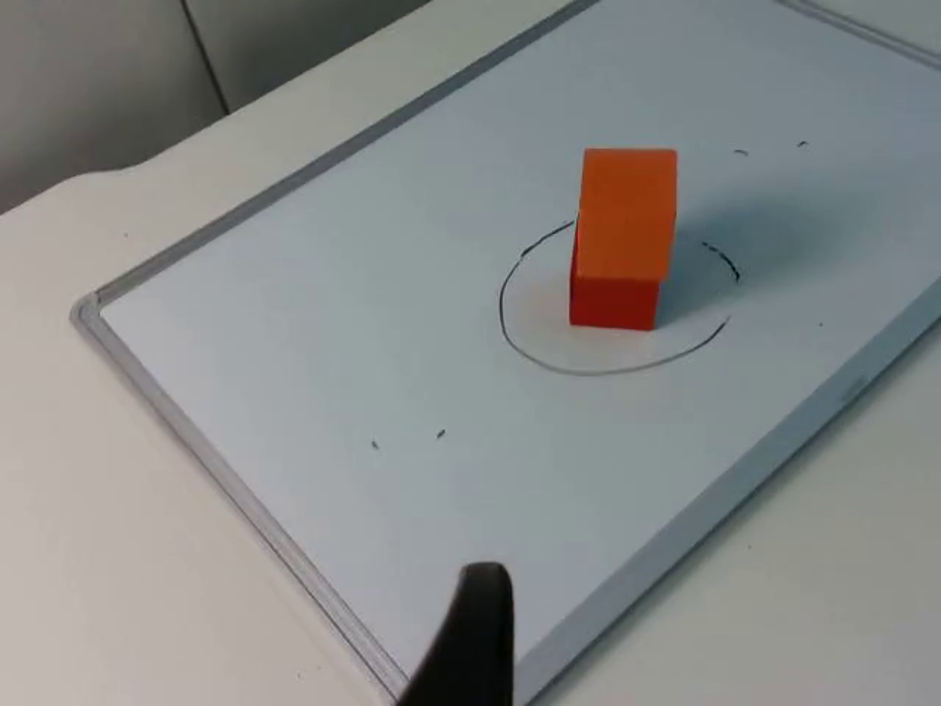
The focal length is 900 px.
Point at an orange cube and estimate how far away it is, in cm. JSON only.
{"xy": [628, 212], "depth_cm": 47.3}
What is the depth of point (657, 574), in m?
0.448
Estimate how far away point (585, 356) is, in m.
0.530
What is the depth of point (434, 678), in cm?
8.3
